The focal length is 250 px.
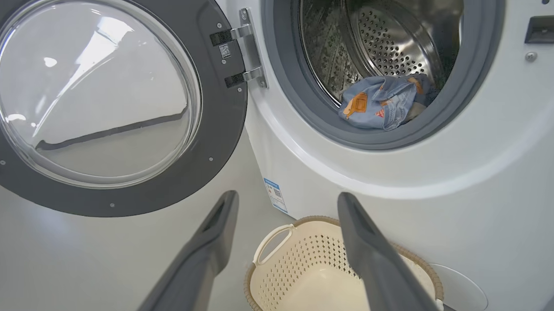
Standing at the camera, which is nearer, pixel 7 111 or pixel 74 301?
pixel 7 111

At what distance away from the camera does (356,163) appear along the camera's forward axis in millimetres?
408

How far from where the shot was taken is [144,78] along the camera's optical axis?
1.226 ft

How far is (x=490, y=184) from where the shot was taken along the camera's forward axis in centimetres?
25.2

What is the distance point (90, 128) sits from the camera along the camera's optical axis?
0.368m

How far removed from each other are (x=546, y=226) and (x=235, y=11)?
495 millimetres

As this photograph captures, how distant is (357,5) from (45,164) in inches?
25.81

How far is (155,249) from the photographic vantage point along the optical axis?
2.208 feet

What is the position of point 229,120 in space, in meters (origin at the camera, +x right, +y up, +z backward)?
(-0.089, 0.067, -0.476)

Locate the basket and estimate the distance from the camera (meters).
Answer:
(306,240), 0.506 meters

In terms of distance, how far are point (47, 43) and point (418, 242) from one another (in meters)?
0.583

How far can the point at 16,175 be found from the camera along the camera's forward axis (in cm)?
36.2

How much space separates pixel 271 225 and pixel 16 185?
511mm

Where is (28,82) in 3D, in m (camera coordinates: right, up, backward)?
(-0.326, 0.096, -0.317)

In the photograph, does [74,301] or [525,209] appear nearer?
[525,209]

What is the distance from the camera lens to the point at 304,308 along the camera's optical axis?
468 millimetres

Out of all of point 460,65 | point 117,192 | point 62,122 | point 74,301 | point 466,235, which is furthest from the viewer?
point 74,301

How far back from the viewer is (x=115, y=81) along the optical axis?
35.8 centimetres
